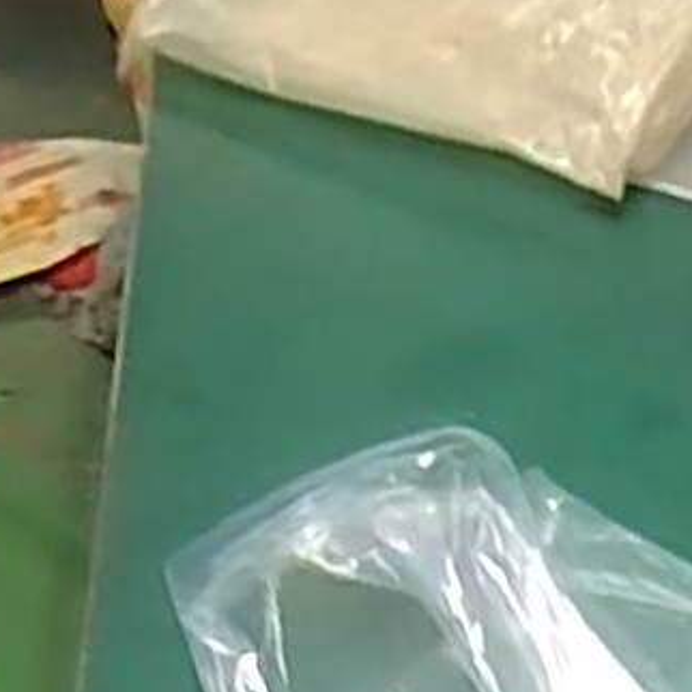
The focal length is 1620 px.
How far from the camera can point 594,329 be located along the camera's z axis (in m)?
0.747

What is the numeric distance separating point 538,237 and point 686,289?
0.080 m

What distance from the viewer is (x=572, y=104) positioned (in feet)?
2.717

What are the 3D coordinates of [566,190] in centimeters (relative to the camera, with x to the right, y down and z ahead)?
(11.2, -7.9, 82.9)

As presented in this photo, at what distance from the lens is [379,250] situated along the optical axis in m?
0.790

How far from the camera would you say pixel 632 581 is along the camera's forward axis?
586 mm

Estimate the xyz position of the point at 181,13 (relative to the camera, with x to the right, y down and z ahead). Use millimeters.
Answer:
(-92, -186, 931)

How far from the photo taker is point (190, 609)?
0.518 meters

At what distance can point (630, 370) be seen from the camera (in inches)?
28.44

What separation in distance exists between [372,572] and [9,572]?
105.4 centimetres

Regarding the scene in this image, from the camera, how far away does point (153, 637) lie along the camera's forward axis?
1.822 ft

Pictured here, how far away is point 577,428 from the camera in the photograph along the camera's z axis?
26.96 inches

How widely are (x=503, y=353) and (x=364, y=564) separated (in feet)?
0.662

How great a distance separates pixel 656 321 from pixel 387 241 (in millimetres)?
138

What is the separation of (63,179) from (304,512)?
60.36 inches

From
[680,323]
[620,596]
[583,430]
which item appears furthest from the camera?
[680,323]

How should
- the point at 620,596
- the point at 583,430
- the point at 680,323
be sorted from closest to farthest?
1. the point at 620,596
2. the point at 583,430
3. the point at 680,323

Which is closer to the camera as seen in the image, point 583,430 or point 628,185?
point 583,430

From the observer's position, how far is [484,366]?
727mm

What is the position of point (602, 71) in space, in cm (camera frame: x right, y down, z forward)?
(13.1, -13.9, 83.3)

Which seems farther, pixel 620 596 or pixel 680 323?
pixel 680 323

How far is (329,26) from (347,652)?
1.496 feet
